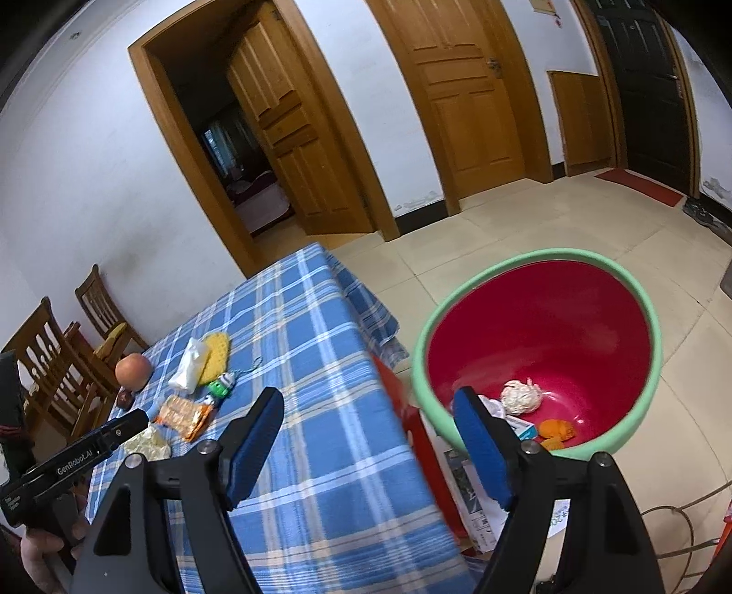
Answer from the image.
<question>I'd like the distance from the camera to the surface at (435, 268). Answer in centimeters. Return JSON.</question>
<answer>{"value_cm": 130.8}</answer>
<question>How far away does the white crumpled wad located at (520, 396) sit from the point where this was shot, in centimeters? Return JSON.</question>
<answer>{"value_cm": 37.5}</answer>
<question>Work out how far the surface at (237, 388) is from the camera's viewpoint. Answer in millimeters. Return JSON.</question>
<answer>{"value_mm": 284}</answer>
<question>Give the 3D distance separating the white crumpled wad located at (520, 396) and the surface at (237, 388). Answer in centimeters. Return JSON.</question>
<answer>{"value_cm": 39.5}</answer>
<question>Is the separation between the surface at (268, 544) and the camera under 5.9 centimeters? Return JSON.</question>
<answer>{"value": false}</answer>
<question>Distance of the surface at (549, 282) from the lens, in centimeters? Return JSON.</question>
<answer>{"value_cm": 28.5}</answer>
